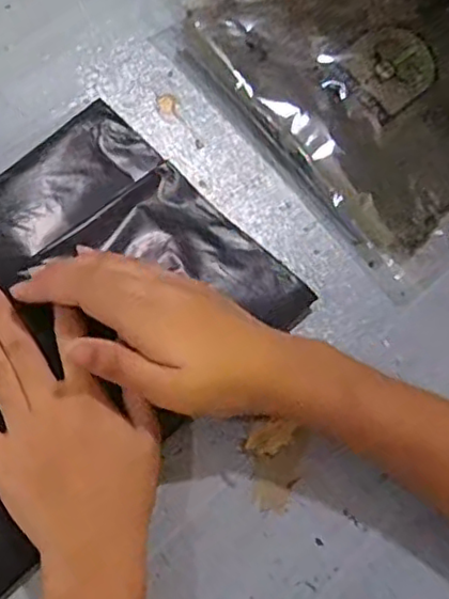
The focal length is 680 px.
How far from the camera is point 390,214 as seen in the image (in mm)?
462

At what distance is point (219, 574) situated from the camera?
365 mm

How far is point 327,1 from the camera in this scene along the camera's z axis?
496mm

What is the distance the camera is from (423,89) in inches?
19.56

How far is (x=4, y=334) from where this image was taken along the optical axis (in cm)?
35.8

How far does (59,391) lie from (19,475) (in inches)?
1.83

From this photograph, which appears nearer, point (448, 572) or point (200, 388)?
point (200, 388)

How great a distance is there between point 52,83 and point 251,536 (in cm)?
31.9

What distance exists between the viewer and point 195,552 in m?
0.367

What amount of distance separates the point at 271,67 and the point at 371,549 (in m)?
0.309

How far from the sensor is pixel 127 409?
1.172 ft

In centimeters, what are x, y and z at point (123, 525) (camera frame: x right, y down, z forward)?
(-5.1, 11.2, 33.1)

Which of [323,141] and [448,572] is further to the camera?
[323,141]

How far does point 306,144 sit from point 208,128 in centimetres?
6.5

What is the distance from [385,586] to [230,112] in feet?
1.000

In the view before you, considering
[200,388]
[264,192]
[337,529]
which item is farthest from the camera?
[264,192]

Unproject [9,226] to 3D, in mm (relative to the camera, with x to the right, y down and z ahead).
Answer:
(-131, -44, 398)

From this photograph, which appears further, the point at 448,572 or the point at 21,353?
the point at 448,572

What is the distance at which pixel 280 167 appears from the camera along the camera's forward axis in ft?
1.523

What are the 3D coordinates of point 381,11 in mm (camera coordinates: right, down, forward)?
(105, -201, 503)

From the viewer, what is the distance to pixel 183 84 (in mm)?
472

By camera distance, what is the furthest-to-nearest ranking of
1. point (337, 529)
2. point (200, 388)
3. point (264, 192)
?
point (264, 192), point (337, 529), point (200, 388)

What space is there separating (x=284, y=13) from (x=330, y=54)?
0.153ft
